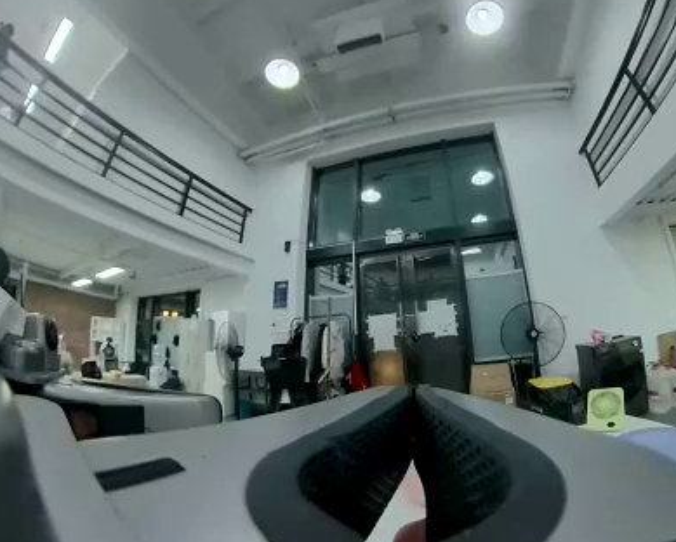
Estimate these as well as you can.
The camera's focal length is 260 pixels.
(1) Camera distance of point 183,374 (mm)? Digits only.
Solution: 5226
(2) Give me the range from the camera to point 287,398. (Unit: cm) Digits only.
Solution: 329
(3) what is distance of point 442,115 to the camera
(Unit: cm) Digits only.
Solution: 443
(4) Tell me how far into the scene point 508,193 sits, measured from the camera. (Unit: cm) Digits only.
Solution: 385
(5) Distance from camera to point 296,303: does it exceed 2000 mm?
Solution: Yep
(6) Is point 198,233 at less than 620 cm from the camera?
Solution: Yep
